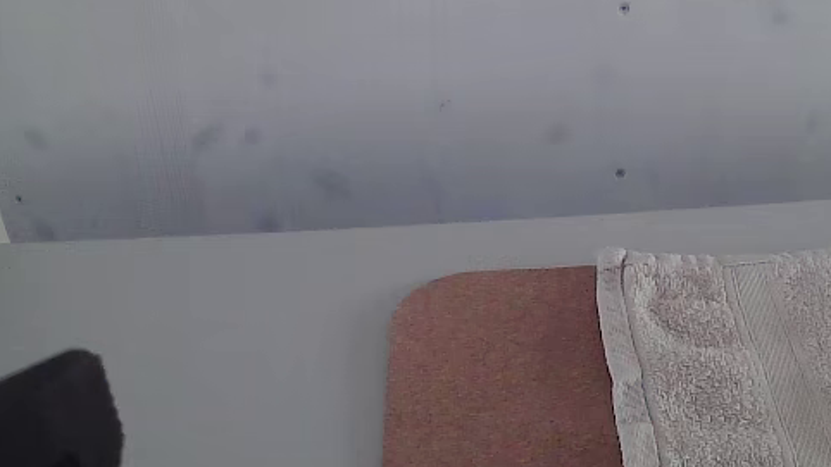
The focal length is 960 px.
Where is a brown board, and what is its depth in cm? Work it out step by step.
Position in the image: (502, 466)
Edges: (385, 426), (614, 426)
Span in the image = 614 − 385 = 229 px
Actual span ≈ 9.3 cm
Depth = focal length × actual span / span in the image = 960 × 9.3 / 229 = 39.0 cm
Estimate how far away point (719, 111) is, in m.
0.785
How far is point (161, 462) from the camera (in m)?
0.358
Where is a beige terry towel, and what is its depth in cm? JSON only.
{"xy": [759, 371], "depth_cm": 39.2}
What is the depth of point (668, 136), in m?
0.796
